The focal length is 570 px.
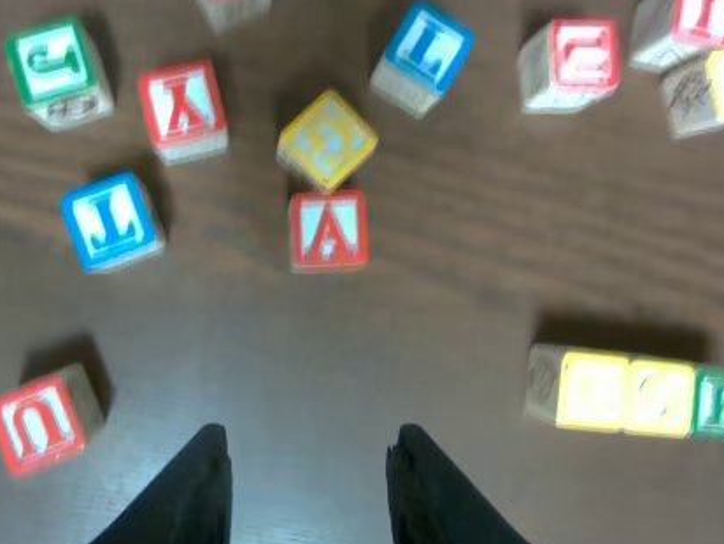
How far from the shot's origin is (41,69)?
0.210m

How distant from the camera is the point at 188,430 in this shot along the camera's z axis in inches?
9.81

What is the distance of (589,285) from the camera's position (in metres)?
0.286

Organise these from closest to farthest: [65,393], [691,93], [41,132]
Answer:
[65,393] < [41,132] < [691,93]

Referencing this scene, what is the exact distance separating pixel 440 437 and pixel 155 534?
0.737ft

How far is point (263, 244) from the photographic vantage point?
0.256 meters

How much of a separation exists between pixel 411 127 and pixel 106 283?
0.157 m

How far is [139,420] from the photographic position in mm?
245

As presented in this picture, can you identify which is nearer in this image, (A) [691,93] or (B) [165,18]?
(B) [165,18]

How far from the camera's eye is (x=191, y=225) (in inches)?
9.85

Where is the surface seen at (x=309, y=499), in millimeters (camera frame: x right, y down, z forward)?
(-24, 102, 259)

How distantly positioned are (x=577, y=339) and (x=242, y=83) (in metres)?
0.199

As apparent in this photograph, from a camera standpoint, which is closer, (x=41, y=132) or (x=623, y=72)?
(x=41, y=132)

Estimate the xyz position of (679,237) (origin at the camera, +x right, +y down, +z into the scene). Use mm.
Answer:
(155, -17, 295)

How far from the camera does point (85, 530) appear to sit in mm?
240

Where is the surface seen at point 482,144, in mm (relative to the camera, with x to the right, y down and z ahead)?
(57, -61, 276)

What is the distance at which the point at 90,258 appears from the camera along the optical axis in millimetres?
213

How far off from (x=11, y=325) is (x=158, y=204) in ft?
0.272

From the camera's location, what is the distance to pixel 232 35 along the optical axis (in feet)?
0.834

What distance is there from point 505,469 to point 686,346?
10.8cm

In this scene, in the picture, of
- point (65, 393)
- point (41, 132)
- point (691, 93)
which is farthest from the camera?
point (691, 93)

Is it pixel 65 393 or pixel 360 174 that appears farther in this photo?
pixel 360 174

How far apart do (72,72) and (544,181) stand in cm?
21.6
